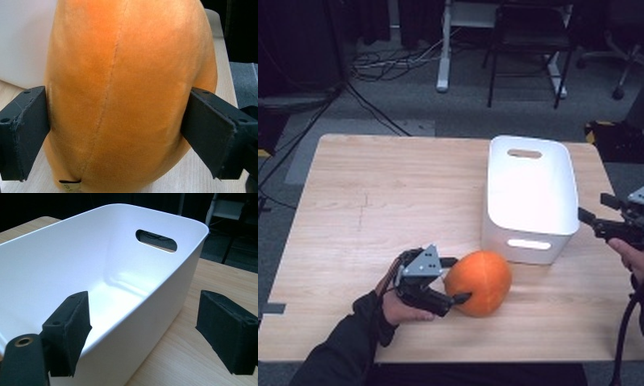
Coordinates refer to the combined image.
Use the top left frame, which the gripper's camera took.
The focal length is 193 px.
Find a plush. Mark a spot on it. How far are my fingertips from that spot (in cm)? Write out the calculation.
Where the fingertips would meet: at (110, 98), depth ≈ 10.8 cm
Plush: at (122, 88), depth ≈ 8.2 cm
Ahead = object depth − fingertip depth = 8.2 − 10.8 = -2.6 cm
Right of the fingertips ≈ 0.4 cm
Down from the fingertips ≈ -0.3 cm
Straight-line distance = √(ahead² + right² + down²) = √((-2.6)² + 0.4² + (-0.3)²) = 2.6 cm
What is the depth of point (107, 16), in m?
0.076
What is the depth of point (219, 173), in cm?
7.7
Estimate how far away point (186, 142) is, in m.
0.109
